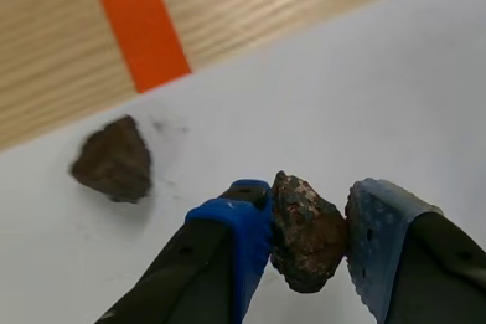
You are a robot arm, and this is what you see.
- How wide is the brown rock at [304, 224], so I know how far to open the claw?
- 22mm
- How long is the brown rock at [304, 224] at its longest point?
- 32mm
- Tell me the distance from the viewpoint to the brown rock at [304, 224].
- 140mm
